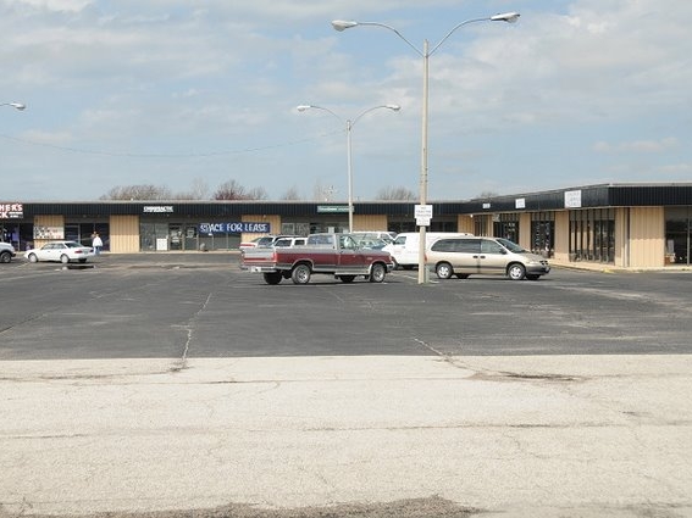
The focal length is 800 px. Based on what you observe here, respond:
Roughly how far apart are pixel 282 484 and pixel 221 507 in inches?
25.1

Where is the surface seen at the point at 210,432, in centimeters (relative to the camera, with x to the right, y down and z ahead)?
(-131, 168, 771)

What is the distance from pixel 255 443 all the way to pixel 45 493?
1.97 m

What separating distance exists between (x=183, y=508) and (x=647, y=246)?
42.8 m

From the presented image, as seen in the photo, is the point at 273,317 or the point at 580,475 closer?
the point at 580,475

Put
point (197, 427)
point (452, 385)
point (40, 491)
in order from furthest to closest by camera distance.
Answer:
point (452, 385) > point (197, 427) > point (40, 491)

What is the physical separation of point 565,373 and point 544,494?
5126 millimetres

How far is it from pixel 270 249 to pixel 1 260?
33696mm

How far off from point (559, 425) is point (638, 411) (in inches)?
45.9

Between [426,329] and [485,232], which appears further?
[485,232]

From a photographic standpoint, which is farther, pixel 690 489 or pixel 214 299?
pixel 214 299

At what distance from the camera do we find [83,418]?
8.28 metres

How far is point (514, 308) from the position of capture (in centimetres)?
2041

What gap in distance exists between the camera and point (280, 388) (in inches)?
388

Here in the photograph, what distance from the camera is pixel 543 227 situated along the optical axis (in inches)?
2233

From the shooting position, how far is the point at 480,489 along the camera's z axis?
19.9 ft

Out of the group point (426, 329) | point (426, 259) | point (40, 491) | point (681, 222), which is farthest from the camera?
point (681, 222)

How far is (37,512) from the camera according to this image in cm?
557

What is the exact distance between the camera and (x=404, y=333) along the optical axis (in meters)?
15.5

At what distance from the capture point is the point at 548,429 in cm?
781

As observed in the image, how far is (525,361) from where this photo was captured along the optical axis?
12.0 metres

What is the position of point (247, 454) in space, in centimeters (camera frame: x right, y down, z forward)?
(-87, 171, 698)

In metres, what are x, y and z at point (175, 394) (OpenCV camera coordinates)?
(-2.04, 1.62, 9.51)
